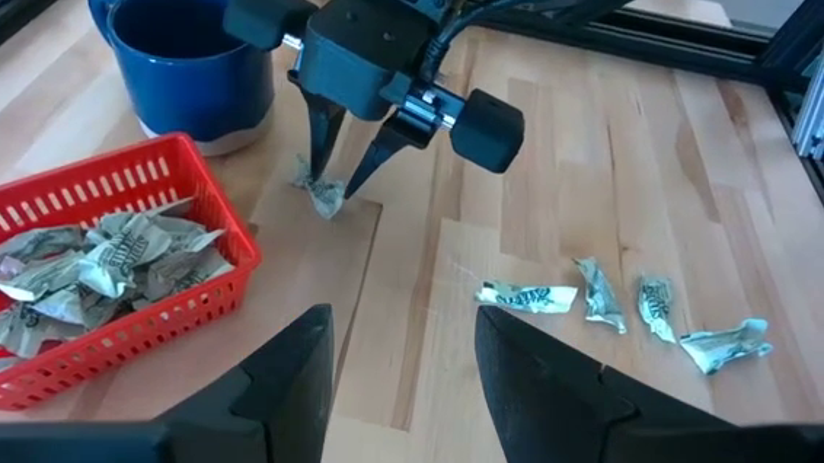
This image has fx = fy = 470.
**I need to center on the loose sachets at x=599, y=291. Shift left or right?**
Right

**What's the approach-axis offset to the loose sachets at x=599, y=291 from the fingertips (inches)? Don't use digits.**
Seven inches

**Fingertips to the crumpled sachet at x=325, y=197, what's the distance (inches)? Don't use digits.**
Nine inches

